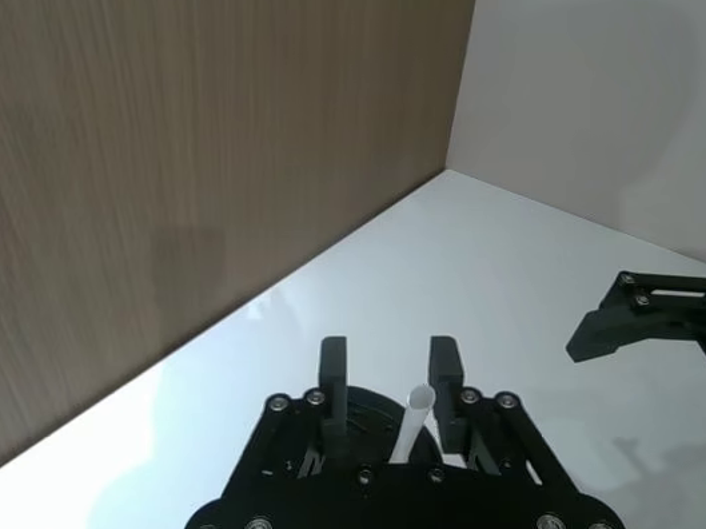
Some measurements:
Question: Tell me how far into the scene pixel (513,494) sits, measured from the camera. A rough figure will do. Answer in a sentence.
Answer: The distance from the camera to pixel (513,494) is 0.13 m.

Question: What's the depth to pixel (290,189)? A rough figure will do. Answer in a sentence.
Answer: Along the camera's viewing axis, pixel (290,189) is 0.49 m out.

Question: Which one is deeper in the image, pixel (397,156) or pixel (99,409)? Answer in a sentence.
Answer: Between pixel (99,409) and pixel (397,156), the more distant from the lens is pixel (397,156).

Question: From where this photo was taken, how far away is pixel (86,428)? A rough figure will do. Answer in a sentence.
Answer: Pixel (86,428) is at a depth of 0.38 m.

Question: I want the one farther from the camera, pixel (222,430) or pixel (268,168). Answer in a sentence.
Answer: Between pixel (222,430) and pixel (268,168), the more distant from the lens is pixel (268,168).

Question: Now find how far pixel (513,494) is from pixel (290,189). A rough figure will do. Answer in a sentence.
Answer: The estimated distance from pixel (513,494) to pixel (290,189) is 0.40 m.

